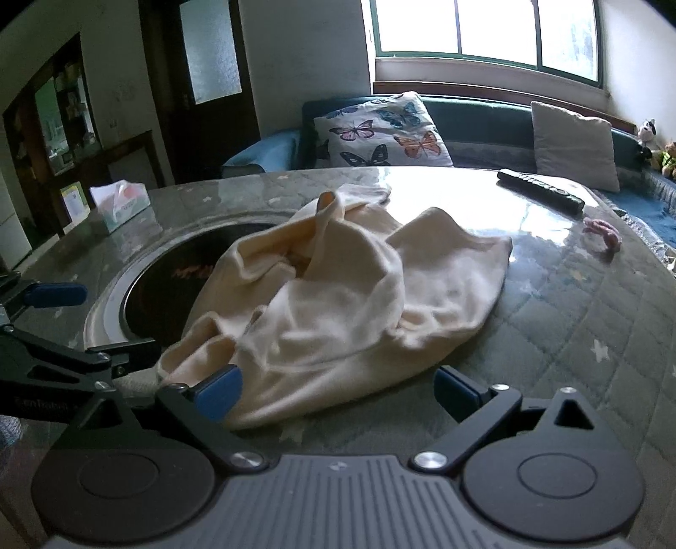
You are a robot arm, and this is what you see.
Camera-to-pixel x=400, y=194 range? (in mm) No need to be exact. 448 mm
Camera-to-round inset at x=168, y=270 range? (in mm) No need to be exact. 362 mm
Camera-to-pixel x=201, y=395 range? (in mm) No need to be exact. 93 mm
